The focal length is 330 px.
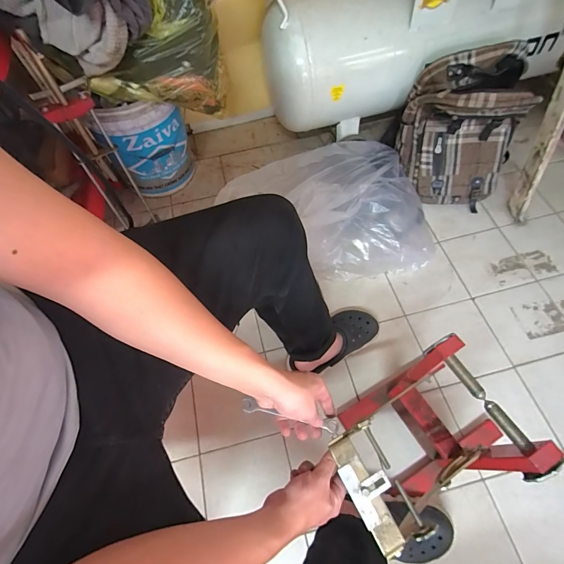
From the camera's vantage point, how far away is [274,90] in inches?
40.02

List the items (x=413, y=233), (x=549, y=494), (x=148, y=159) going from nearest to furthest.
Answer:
(x=549, y=494) → (x=413, y=233) → (x=148, y=159)

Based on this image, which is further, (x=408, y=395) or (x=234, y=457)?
(x=234, y=457)

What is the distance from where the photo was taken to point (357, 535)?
524mm

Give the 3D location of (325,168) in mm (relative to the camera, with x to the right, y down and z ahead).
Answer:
(116, -306, 880)

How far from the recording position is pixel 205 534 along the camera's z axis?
0.977 ft

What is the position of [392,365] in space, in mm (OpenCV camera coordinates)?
(277, 209, 819)

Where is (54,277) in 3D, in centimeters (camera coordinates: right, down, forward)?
(-17.5, -0.4, 25.2)

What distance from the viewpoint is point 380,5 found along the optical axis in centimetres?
80.3

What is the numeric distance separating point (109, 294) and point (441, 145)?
0.983 m

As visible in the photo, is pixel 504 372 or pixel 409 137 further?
pixel 409 137

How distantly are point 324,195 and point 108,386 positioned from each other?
0.598 metres

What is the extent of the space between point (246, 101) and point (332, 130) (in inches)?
13.08

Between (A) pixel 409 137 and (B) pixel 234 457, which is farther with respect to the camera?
(A) pixel 409 137

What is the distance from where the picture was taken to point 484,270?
3.005 ft

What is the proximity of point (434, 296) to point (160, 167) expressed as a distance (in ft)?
2.987

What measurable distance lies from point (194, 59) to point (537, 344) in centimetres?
106.8

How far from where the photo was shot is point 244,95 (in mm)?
1177

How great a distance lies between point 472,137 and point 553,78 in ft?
1.421

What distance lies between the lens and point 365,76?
2.972 ft

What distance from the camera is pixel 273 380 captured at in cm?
36.7

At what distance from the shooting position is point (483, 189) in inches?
37.96

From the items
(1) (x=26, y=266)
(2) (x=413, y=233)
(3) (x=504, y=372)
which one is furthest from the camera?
(2) (x=413, y=233)
